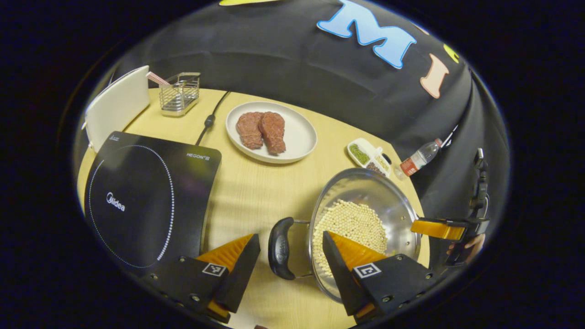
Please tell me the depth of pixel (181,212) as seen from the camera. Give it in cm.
12.4 centimeters.
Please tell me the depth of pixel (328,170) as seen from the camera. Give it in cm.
33.0 centimeters.
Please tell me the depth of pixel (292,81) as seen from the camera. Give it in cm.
42.0 centimeters.
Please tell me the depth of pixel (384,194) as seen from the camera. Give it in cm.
26.7 centimeters.
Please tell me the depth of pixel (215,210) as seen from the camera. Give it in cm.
18.7 centimeters.
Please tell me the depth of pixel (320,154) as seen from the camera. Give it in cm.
35.8 centimeters.
